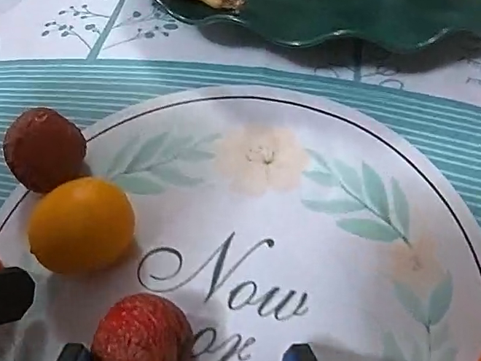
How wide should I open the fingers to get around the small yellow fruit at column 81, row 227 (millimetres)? My estimate is 36 mm.
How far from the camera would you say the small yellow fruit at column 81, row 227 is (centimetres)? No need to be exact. Estimated at 13 cm.
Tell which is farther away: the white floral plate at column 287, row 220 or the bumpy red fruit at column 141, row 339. The white floral plate is deeper.
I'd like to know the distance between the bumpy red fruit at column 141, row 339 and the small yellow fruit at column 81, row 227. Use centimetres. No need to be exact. My estimate is 4 cm.
